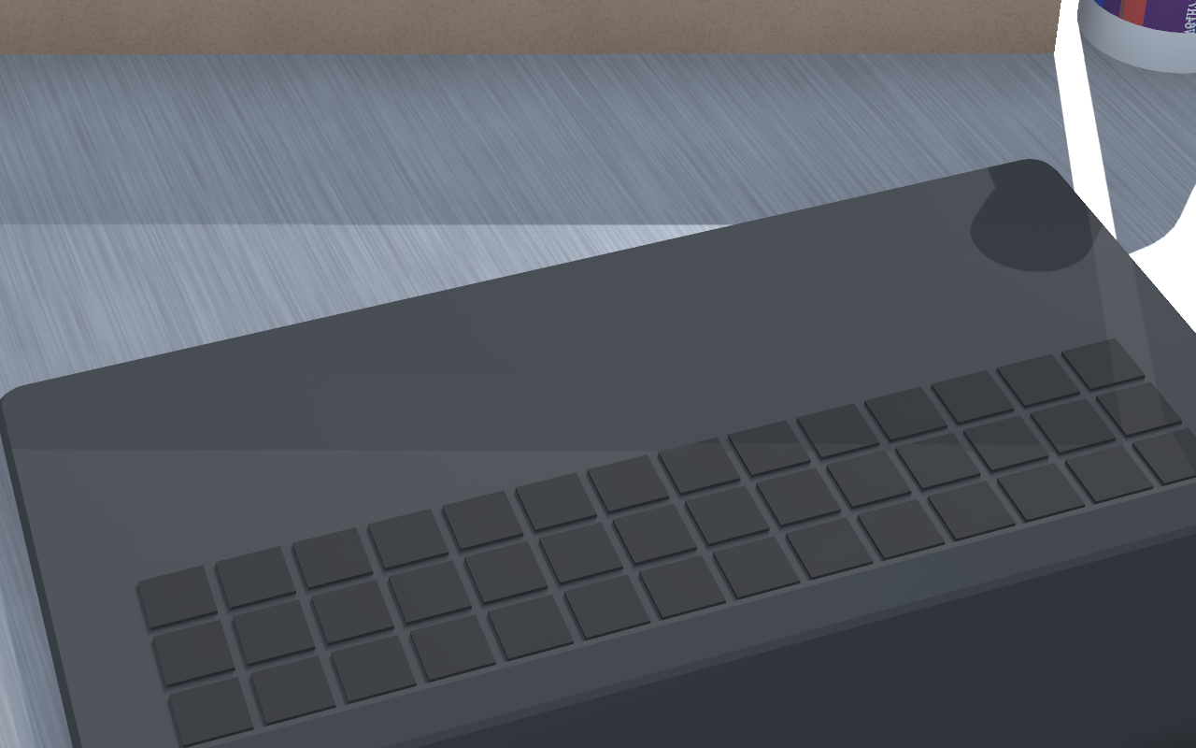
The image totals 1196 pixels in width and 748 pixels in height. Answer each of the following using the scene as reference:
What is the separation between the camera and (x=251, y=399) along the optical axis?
0.610m

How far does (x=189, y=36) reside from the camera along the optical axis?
753 millimetres

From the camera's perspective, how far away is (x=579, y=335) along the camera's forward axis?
628 mm

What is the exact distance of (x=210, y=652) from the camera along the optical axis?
54.2 cm

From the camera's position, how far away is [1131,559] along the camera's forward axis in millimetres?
336

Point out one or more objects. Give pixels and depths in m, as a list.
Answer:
- laptop (650, 500): 0.578 m

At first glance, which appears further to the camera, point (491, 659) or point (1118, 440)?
point (1118, 440)

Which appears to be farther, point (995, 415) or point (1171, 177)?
point (1171, 177)

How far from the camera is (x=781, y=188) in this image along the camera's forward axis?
697 mm

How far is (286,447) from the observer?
23.46 inches

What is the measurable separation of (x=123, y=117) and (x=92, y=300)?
0.299 feet

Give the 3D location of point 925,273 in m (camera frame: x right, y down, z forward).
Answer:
(0.091, -0.028, 0.646)

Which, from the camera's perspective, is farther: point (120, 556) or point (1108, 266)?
point (1108, 266)

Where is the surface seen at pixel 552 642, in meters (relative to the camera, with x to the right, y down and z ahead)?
(-0.011, 0.062, 0.542)

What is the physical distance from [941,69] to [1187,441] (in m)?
0.195

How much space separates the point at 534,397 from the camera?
0.609 meters

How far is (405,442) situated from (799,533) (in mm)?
104
